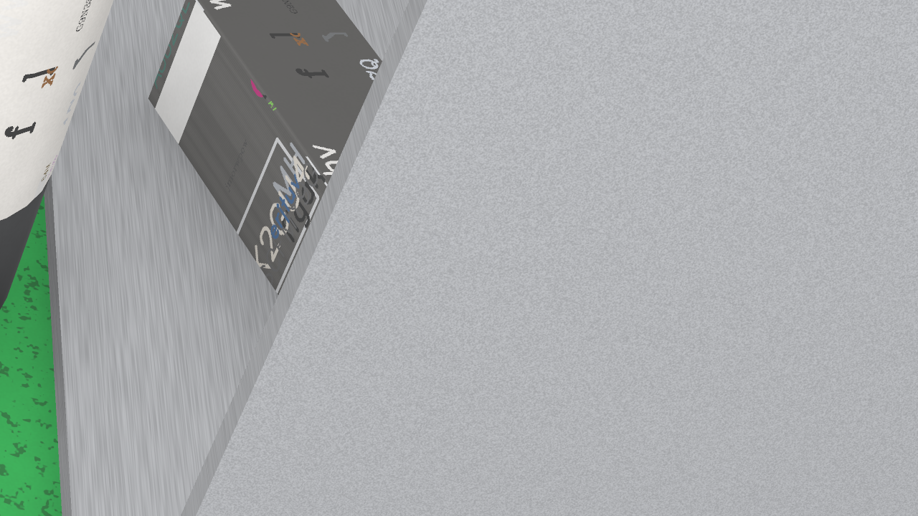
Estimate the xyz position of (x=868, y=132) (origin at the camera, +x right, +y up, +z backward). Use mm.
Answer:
(69, 21, -405)

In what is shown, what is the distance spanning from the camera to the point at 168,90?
655mm

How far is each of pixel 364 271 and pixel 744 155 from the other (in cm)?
6.7

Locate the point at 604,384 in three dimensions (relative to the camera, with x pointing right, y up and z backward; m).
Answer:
(0.026, -0.023, -0.434)

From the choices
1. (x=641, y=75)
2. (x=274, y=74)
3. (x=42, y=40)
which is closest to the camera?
(x=641, y=75)

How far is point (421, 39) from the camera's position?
37.7 cm

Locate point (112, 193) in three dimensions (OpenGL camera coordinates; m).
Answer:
(-0.091, 0.017, -0.626)

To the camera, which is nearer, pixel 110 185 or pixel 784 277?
pixel 784 277

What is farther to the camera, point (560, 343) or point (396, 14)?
point (396, 14)

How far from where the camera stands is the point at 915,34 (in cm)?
39.3

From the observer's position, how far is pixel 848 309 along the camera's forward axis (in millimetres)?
432

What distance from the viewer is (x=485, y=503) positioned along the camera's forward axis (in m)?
0.45

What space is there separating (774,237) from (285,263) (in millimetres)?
221

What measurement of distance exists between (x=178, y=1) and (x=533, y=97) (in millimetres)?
339

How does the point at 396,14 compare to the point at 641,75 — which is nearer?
the point at 641,75

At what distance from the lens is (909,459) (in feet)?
1.51

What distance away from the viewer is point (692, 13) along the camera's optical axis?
1.256ft

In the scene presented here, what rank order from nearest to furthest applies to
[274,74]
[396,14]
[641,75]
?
[641,75], [274,74], [396,14]

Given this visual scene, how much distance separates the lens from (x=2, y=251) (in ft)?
1.83

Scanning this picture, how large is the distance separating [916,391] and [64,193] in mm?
257

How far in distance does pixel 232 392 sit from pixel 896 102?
0.756ft

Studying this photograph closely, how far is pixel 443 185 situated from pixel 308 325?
1.44 inches

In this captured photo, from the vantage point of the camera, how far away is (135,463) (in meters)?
0.55
